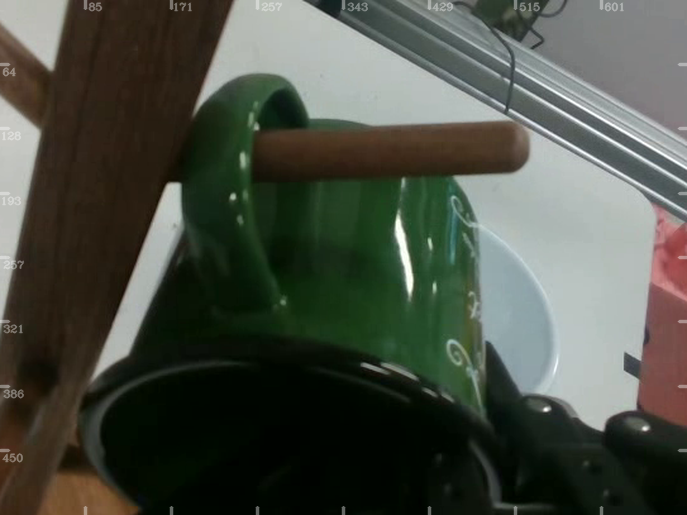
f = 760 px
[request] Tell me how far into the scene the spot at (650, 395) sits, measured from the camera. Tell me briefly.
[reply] 124.3 centimetres from the camera.
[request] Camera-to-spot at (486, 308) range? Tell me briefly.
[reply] Roughly 48.6 centimetres.
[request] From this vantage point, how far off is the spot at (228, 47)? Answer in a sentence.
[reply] The depth is 63.0 centimetres.
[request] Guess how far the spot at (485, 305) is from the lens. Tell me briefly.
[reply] Estimated at 48.7 centimetres.
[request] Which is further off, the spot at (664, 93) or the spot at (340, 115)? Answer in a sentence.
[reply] It would be the spot at (664, 93).
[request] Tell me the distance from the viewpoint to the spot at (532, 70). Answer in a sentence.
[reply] That's 88.8 centimetres.
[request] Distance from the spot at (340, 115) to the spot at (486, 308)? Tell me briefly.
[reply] Somewhere around 22.6 centimetres.
